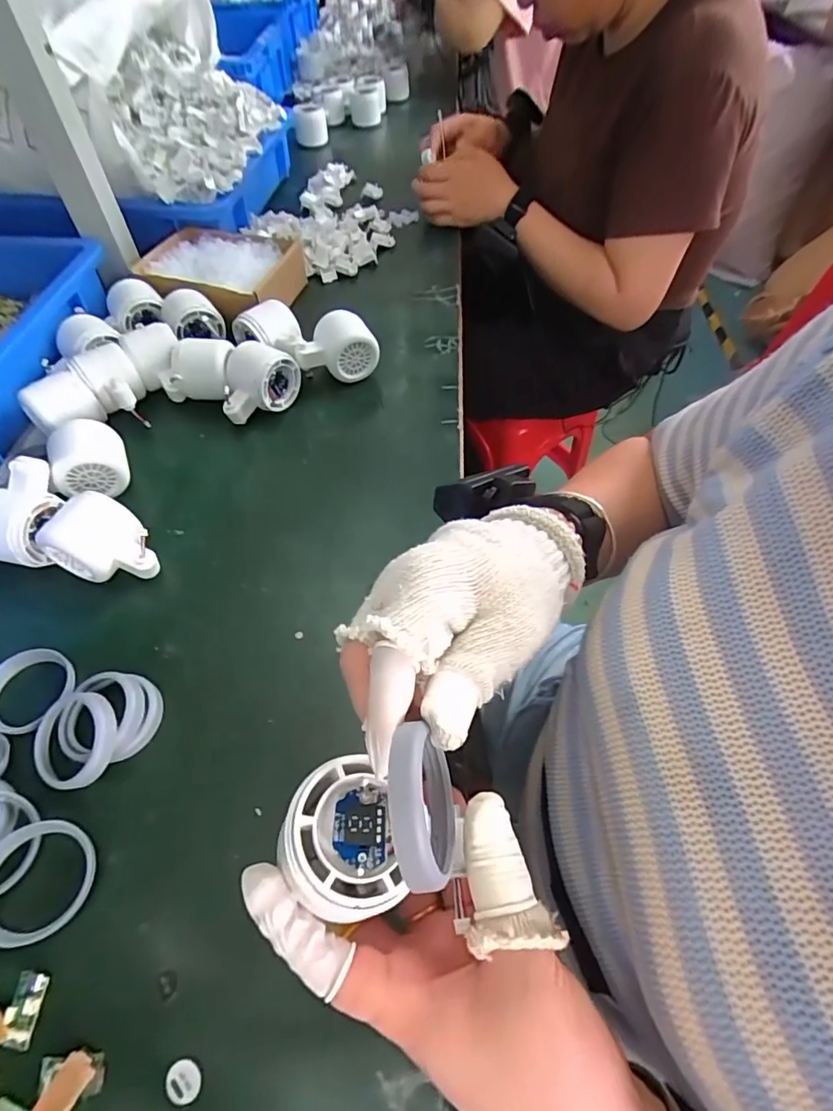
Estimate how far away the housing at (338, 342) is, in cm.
53.5
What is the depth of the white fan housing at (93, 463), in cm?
44.5
